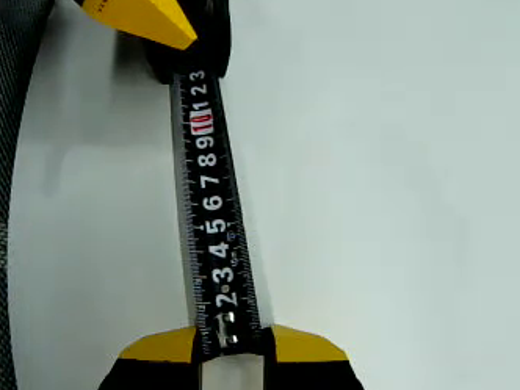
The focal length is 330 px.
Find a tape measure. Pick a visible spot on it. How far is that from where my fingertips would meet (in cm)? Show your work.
Where the fingertips would meet: at (243, 313), depth ≈ 12.5 cm
Tape measure: at (215, 241), depth ≈ 12.1 cm
Ahead = object depth − fingertip depth = 12.1 − 12.5 = -0.4 cm
Right of the fingertips ≈ -1.1 cm
Down from the fingertips ≈ -3.2 cm
Straight-line distance = √(ahead² + right² + down²) = √((-0.4)² + (-1.1)² + (-3.2)²) = 3.4 cm
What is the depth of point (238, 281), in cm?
11.5
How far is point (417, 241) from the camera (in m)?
0.14
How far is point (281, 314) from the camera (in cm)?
13.0
